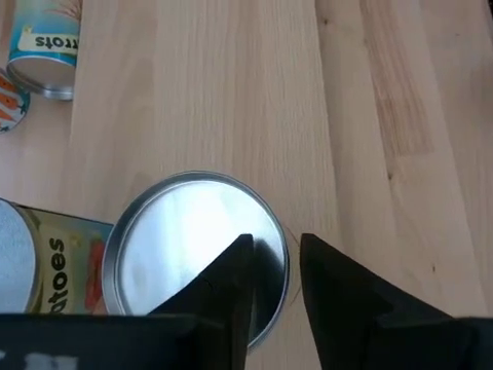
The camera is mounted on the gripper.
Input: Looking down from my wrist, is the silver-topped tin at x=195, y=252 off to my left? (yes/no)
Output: yes
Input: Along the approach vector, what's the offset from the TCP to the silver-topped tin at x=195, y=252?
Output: around 12 mm
